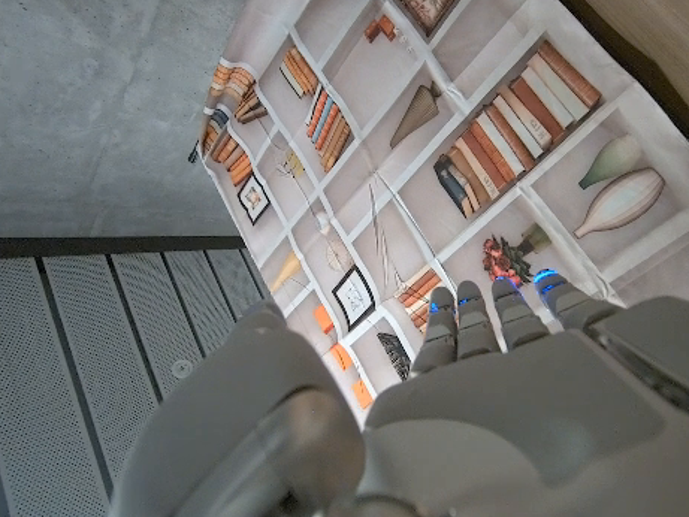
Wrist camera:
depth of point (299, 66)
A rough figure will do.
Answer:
~83cm.
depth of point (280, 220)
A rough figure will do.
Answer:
~92cm.
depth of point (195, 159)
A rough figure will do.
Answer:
~118cm.
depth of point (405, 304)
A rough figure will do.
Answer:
~68cm.
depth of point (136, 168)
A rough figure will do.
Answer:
~134cm.
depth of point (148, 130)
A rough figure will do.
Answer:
~124cm.
